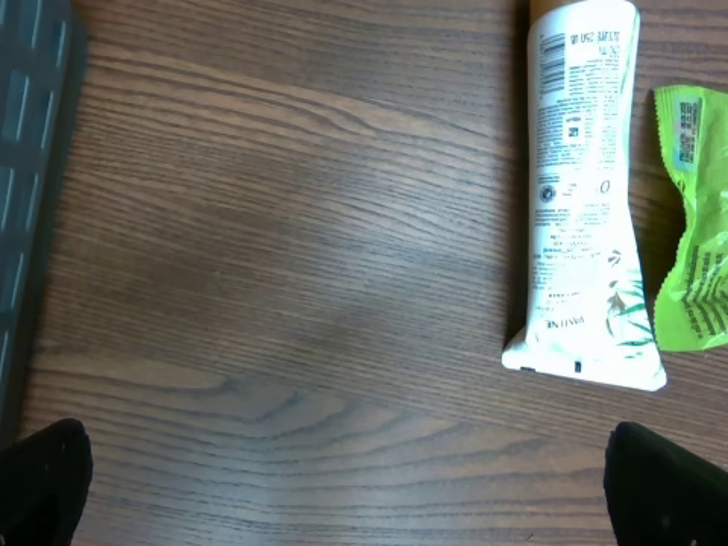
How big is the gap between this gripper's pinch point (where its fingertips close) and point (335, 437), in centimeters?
19.5

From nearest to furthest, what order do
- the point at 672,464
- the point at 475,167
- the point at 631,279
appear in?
the point at 672,464 → the point at 631,279 → the point at 475,167

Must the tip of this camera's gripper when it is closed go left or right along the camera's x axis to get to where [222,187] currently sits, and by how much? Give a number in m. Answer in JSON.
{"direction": "left", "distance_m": 0.072}

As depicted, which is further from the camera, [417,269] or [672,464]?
[417,269]

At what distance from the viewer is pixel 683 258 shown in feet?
0.864

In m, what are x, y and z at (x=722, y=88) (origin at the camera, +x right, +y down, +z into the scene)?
(0.199, -0.102, 0.280)

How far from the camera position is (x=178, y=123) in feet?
0.857

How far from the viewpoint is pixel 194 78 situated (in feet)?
0.853

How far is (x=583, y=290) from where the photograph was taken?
241mm

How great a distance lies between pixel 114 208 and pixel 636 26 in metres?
0.276

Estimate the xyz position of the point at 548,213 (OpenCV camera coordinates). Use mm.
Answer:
(89, -29, 242)

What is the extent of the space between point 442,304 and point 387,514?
0.418ft

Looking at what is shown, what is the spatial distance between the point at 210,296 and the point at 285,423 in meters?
0.084

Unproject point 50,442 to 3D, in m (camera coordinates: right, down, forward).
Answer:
(-0.054, 0.029, 0.081)

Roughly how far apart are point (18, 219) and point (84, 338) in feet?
0.260

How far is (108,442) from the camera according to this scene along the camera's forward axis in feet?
0.893

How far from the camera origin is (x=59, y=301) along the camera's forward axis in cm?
26.4

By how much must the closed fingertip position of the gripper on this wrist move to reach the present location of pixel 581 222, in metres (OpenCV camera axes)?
(0.107, -0.058, 0.141)

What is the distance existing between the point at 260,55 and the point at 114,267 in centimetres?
14.0

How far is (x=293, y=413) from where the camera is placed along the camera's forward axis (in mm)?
277

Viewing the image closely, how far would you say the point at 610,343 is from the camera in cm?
24.4

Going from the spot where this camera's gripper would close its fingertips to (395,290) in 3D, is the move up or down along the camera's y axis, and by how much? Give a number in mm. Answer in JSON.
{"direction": "up", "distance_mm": 24}

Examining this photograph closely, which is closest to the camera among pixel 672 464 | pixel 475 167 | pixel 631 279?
pixel 672 464

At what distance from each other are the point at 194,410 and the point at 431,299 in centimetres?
14.7

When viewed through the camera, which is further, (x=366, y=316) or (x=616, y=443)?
(x=366, y=316)

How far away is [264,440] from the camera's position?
0.911ft

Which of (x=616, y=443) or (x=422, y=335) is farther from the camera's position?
(x=422, y=335)
